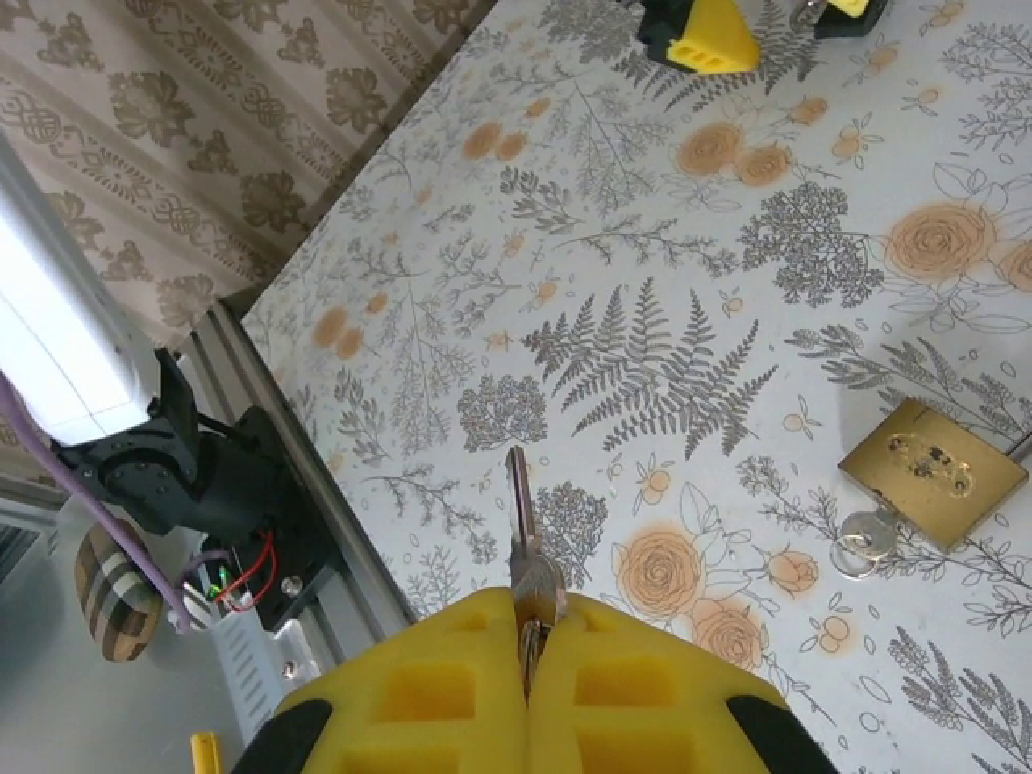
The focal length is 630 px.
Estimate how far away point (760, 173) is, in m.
0.352
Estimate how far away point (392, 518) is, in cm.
39.6
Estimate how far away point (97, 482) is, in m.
0.353
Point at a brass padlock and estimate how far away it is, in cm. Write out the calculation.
Pixel: (926, 466)
Edge pixels: (900, 513), (965, 430)
Size in pixels = √((965 - 900)² + (513 - 430)²) = 105 px
Real size ≈ 3.8 cm
Distance from the camera = focal length × real size / size in pixels = 630 × 3.8 / 105 = 22.8 cm
